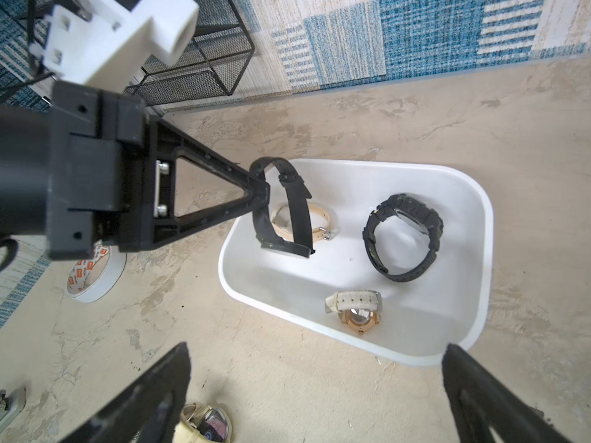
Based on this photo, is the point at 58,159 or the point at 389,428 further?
the point at 389,428

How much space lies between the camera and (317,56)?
1.572ft

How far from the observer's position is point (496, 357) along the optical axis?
200 mm

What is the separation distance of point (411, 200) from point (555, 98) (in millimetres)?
252

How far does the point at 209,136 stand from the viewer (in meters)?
0.565

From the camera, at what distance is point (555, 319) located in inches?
7.68

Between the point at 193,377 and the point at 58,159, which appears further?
the point at 193,377

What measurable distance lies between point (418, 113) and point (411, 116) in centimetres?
1.1

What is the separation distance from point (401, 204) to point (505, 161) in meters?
0.150

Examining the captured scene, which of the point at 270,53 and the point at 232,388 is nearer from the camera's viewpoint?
the point at 232,388

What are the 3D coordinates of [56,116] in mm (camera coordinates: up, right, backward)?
(37, -90, -105)

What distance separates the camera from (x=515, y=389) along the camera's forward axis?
0.609 ft

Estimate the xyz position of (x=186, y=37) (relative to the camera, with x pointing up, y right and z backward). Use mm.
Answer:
(102, -63, -156)

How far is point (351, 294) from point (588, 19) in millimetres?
467

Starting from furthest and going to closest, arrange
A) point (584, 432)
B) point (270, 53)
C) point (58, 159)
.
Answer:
point (270, 53) → point (584, 432) → point (58, 159)

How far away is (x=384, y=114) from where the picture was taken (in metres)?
0.395

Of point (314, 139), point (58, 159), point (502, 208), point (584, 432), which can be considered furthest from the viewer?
point (314, 139)

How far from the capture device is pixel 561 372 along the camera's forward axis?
0.180 m

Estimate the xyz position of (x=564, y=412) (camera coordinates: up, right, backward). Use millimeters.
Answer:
(-129, 195, -171)

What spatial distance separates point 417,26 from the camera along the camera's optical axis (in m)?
0.382

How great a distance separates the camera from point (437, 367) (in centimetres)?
21.4

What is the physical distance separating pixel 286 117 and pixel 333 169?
24.2 cm

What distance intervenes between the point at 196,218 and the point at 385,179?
0.197 m
